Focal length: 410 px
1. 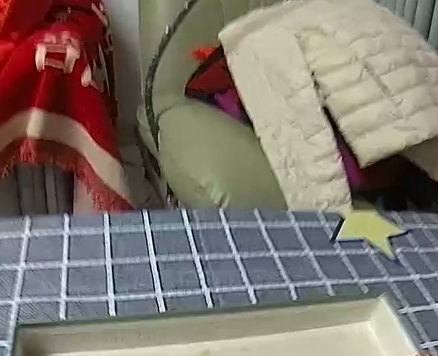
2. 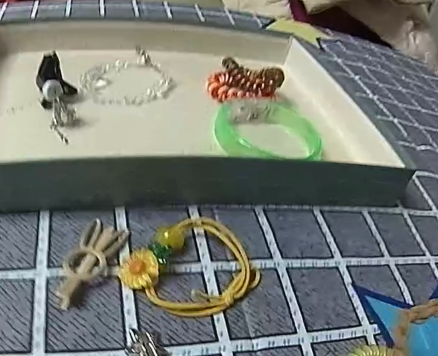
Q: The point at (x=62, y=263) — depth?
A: 178mm.
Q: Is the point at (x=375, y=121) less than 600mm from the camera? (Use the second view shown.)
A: Yep.
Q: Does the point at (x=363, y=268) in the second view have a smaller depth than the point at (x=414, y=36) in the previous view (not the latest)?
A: Yep.
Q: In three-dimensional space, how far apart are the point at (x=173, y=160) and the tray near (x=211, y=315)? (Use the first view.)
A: 475mm.
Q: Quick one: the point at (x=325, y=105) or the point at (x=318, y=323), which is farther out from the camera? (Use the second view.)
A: The point at (x=325, y=105).
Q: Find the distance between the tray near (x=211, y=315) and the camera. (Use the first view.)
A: 276mm.
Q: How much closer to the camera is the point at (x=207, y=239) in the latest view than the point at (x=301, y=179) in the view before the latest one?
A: 460mm.
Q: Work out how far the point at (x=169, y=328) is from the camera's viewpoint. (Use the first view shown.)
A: 271mm.
